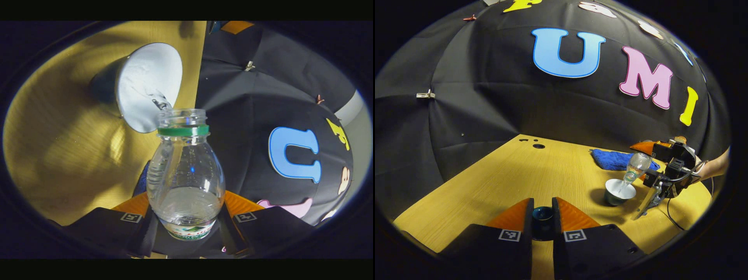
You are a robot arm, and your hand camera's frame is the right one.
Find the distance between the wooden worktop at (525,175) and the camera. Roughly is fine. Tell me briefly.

32 centimeters.

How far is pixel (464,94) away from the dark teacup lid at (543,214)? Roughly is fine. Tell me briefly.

Roughly 69 centimeters in a straight line.

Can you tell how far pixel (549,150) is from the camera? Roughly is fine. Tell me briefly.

Maybe 57 centimeters.

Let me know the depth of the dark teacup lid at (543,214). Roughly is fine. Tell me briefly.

Roughly 9 centimeters.

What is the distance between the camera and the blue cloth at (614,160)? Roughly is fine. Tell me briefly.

Close to 48 centimeters.

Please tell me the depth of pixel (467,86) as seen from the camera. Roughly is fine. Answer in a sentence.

I'd estimate 45 centimeters.

